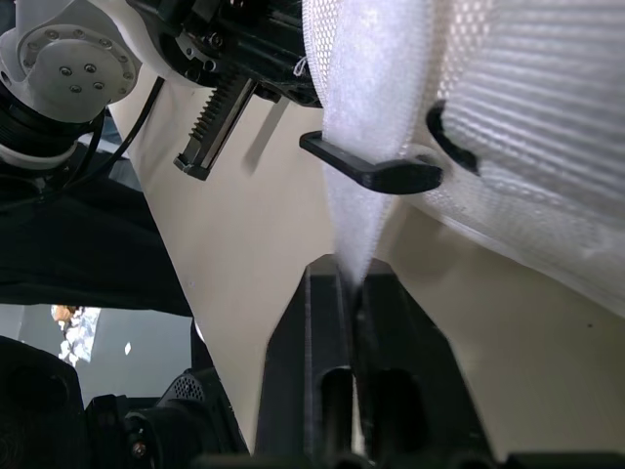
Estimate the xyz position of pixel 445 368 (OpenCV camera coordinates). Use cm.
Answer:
(2.2, 2.2, 6.4)

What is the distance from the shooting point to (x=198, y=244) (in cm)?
20.0

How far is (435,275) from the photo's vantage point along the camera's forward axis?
0.344 feet

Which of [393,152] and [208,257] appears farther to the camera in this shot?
[208,257]

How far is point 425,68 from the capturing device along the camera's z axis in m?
0.060

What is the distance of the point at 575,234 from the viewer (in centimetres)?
6.0

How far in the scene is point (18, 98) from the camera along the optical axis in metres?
0.201

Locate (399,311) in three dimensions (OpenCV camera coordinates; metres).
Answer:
(0.016, 0.014, 0.070)

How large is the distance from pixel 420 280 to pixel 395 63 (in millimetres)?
63

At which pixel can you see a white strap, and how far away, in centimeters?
[377,116], 6.8 centimeters

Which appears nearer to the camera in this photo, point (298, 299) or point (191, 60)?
point (298, 299)

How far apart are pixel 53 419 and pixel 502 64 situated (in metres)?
0.231

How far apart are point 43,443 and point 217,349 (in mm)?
93

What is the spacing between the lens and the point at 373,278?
0.256 feet

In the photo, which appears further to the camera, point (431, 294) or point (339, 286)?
point (431, 294)

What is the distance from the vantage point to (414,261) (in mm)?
111

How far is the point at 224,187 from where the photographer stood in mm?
193

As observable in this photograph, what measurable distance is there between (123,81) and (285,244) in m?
0.141
